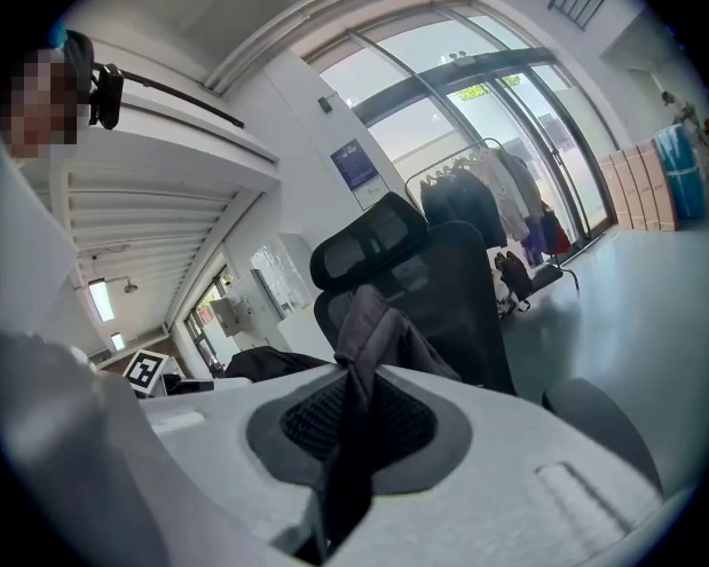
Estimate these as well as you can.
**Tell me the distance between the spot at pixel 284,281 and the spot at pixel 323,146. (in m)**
1.384 meters

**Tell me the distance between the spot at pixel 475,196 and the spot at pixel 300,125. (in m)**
1.905 meters

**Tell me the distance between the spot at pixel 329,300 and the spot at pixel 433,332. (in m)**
0.328 meters

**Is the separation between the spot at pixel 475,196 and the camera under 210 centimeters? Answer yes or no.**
yes

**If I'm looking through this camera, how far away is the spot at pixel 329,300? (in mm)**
561 millimeters

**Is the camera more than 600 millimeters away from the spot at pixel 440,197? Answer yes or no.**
yes

